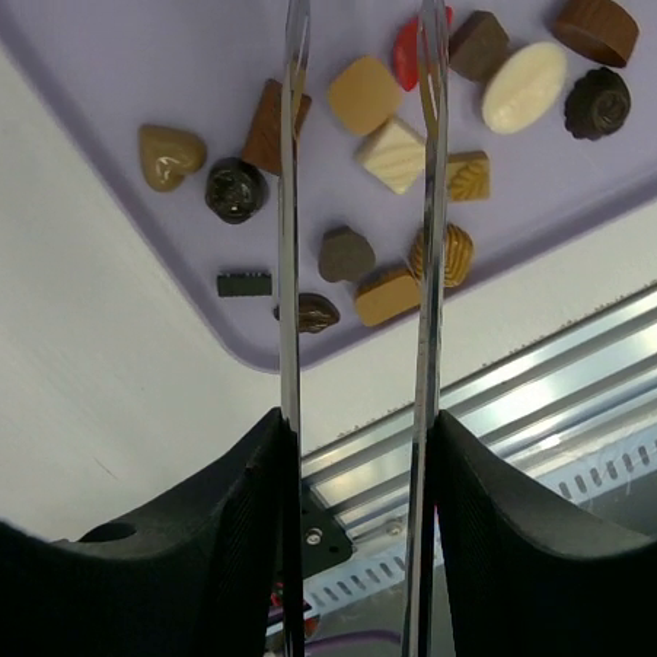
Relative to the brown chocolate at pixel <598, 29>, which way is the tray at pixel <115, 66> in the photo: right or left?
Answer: left
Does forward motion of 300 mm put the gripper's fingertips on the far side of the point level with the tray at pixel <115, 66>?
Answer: yes
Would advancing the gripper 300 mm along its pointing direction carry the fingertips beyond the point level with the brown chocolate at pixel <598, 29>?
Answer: yes
